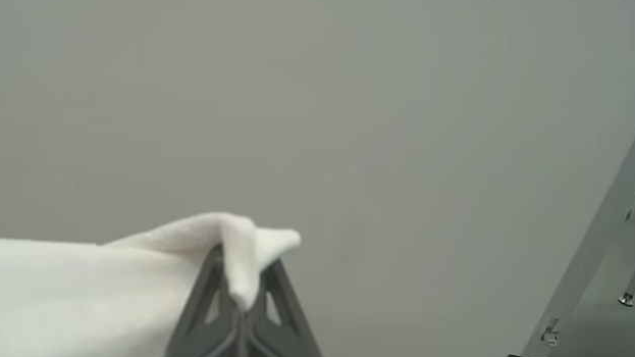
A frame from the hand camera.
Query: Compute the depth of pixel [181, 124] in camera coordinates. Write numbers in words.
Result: five hundred fourteen millimetres
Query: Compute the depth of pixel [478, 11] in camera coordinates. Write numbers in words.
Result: four hundred sixty-seven millimetres
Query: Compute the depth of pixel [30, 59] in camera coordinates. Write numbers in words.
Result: four hundred eighty-three millimetres
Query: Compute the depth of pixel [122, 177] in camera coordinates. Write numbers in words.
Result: five hundred forty-two millimetres
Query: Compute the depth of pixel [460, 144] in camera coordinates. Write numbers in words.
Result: five hundred twenty millimetres
